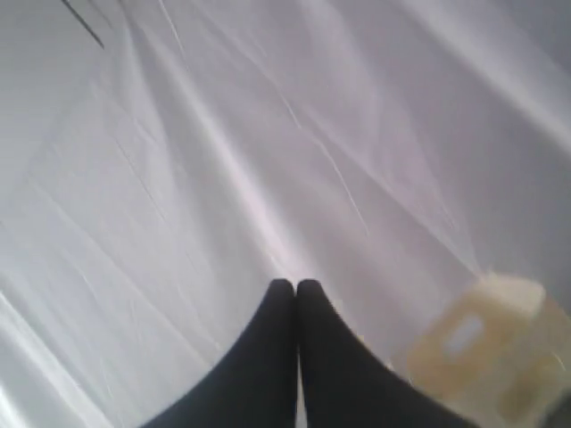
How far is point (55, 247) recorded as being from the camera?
98.0 centimetres

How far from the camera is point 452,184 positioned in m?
0.791

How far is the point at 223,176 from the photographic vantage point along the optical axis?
88.5 centimetres

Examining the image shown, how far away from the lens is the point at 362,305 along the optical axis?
32.84 inches

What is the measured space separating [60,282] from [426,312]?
77.6 centimetres

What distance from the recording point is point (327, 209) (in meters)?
0.842

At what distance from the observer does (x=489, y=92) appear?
76.9 centimetres

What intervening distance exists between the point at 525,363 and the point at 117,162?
2.653 feet

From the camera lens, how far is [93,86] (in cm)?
93.1

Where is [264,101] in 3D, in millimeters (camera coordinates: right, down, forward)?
(-38, -182, 856)

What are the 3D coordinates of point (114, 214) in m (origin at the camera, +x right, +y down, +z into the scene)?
(-0.363, 0.042, 0.947)

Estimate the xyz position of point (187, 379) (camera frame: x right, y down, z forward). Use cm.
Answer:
(-20.0, 38.3, 91.8)

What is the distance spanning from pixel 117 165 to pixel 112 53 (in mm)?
231

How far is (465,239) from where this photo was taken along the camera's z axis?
2.589 ft

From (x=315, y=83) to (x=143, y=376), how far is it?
70.4 centimetres

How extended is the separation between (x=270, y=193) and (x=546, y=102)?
0.507 m

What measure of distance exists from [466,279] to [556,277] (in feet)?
0.463

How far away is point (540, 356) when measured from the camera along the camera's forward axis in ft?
1.458
